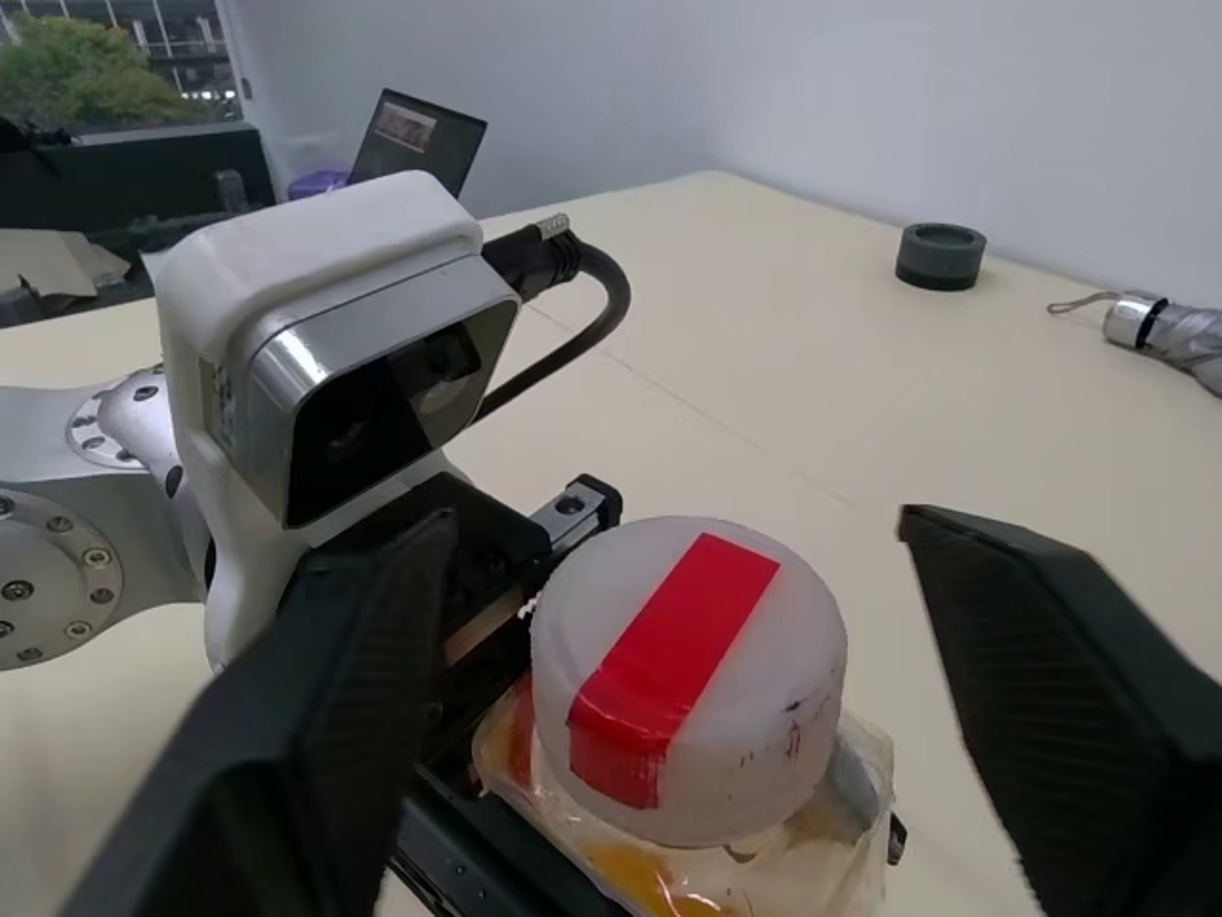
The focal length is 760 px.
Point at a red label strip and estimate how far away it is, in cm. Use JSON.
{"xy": [631, 707], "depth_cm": 9.1}
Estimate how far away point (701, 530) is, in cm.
11.2
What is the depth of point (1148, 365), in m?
0.491
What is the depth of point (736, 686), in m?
0.094
